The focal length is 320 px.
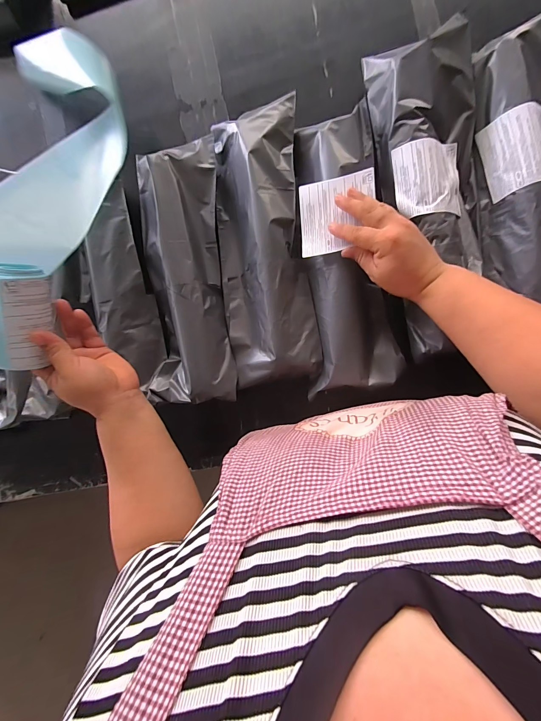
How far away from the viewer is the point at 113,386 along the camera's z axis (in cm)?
36.3

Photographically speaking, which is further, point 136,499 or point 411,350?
point 411,350

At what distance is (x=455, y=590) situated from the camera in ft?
0.546

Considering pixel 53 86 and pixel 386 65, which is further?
pixel 53 86

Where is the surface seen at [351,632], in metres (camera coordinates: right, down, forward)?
(0.043, 0.143, 0.166)

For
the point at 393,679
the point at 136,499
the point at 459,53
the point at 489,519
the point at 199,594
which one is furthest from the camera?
the point at 459,53

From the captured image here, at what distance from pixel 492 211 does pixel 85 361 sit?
549 mm

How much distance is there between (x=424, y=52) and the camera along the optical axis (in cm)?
39.7

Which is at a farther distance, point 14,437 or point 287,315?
point 14,437

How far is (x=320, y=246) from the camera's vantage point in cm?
42.4

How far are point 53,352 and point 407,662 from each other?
15.37 inches

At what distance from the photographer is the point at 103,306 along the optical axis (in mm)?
483

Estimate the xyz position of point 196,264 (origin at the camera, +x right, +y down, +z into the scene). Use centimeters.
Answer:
(-11.2, -14.5, 47.7)

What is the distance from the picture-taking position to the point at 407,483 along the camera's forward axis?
0.734ft

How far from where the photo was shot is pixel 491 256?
16.85 inches

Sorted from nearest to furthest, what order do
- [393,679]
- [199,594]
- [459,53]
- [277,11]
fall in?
[393,679] < [199,594] < [459,53] < [277,11]

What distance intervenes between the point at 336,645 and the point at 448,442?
152 millimetres

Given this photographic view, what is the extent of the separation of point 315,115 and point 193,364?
0.420m

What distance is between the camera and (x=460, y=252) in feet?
1.323

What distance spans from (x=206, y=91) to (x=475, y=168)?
429 millimetres

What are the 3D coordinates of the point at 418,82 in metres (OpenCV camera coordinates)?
(0.189, -0.354, 0.402)

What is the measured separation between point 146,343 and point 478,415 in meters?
0.442

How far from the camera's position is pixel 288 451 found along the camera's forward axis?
29.5cm
